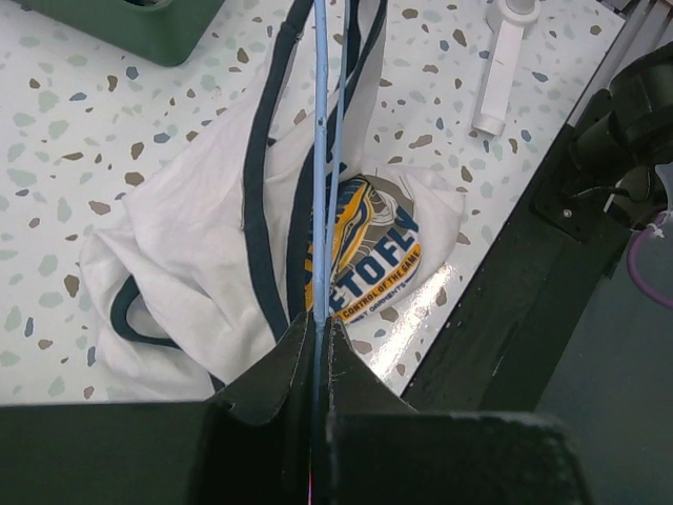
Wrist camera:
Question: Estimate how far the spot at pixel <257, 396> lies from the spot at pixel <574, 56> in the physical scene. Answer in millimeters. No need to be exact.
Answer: Approximately 607mm.

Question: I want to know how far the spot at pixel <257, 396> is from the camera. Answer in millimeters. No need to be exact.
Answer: Approximately 76mm.

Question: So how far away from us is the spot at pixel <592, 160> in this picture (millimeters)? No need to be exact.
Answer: Approximately 431mm.

